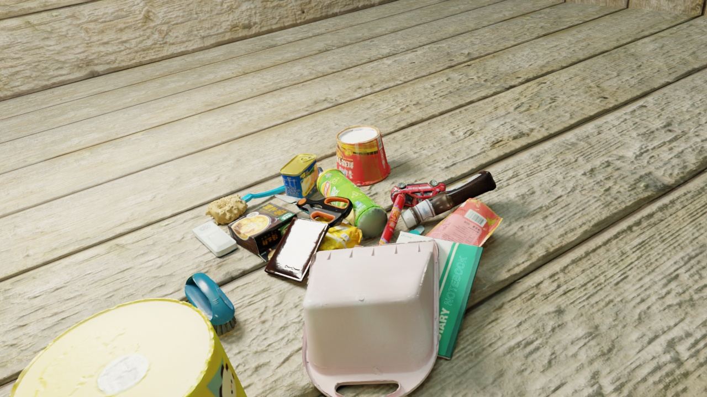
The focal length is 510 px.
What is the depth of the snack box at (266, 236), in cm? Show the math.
Edges: (274, 204), (246, 249)
Real size parallel to the image plane ≈ 11.1 cm
Size in the image = √((274 − 246)² + (249 − 204)²) = 53 px
Distance from the camera = focal length × real size / size in the image = 510 × 11.1 / 53 = 106.8 cm
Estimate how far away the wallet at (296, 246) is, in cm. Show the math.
Edges: (312, 219), (283, 277)
Real size parallel to the image plane ≈ 12.1 cm
Size in the image = √((312 − 283)² + (277 − 219)²) = 65 px
Distance from the camera = focal length × real size / size in the image = 510 × 12.1 / 65 = 94.9 cm
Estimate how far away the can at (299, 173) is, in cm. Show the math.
Edges: (299, 154), (299, 198)
Real size parallel to the image plane ≈ 10.3 cm
Size in the image = 198 − 154 = 44 px
Distance from the camera = focal length × real size / size in the image = 510 × 10.3 / 44 = 119.4 cm
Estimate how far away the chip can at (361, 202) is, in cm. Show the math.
Edges: (322, 172), (381, 232)
Real size parallel to the image plane ≈ 18.2 cm
Size in the image = √((381 − 322)² + (232 − 172)²) = 84 px
Distance from the camera = focal length × real size / size in the image = 510 × 18.2 / 84 = 110.5 cm
